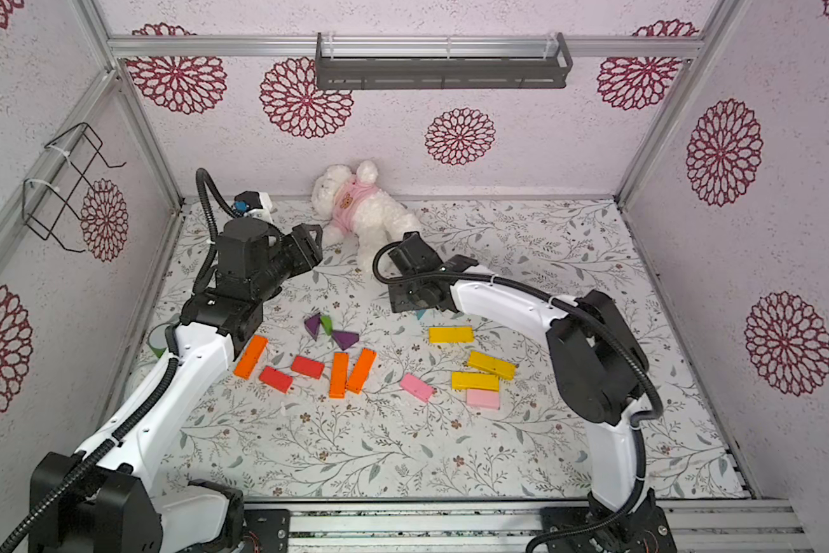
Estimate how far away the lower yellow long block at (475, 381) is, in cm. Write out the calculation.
Edge pixels: (451, 379), (499, 383)
Physical size ≈ 9.3 cm
Apparent size = √((499 − 451)² + (383 − 379)²) = 48 px
Focal length ≈ 470 px
Depth = focal length × physical size ÷ apparent size = 470 × 9.3 ÷ 48 = 91.1 cm
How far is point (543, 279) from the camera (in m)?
1.075
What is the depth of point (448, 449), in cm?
84.5
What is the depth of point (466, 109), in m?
1.091
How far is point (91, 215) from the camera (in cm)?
92.8
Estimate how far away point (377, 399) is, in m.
0.900
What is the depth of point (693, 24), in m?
0.934
